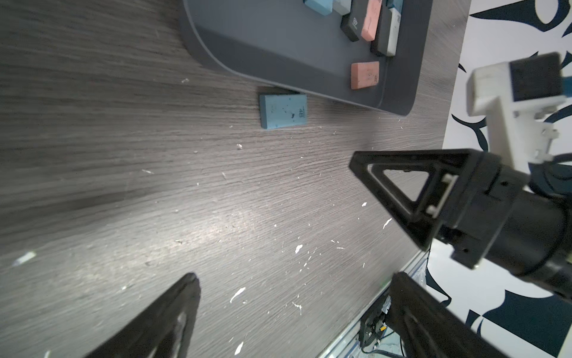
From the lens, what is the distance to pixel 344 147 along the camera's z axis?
24.7cm

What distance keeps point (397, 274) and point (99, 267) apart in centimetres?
16.0

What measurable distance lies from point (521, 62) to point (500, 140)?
0.049 metres

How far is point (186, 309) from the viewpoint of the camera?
0.283 ft

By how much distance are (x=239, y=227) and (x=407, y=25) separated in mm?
302

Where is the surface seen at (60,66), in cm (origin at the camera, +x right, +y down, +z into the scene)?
(-10.6, -4.5, 9.1)

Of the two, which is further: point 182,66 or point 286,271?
point 286,271

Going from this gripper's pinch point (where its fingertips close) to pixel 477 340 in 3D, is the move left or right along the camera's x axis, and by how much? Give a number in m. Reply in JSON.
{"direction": "right", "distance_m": 0.054}

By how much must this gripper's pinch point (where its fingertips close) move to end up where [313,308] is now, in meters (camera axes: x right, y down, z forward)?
(0.031, 0.122, 0.177)

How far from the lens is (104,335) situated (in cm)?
12.2

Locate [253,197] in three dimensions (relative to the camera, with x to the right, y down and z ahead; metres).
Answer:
(-0.032, 0.020, 0.174)

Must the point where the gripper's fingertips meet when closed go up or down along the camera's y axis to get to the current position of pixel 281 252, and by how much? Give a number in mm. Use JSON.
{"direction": "down", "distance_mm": 28}

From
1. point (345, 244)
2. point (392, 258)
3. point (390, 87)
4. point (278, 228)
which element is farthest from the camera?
point (392, 258)

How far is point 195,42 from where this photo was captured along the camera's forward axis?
0.337ft

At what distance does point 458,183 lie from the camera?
11.1cm

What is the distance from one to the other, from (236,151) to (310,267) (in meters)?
0.171

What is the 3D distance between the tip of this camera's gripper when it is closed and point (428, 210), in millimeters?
92

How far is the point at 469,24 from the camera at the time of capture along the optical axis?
0.503 m

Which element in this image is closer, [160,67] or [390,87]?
[160,67]

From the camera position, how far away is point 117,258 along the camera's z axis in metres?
0.119

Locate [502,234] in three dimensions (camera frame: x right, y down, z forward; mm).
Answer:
(129, 36, 122)

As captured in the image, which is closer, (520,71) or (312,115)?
(520,71)

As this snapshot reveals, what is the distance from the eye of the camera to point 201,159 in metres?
0.139

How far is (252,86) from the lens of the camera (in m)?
0.153

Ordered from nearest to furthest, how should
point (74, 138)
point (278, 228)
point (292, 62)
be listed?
point (74, 138), point (292, 62), point (278, 228)

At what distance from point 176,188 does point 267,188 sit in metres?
0.074

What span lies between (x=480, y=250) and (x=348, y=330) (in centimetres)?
33.1
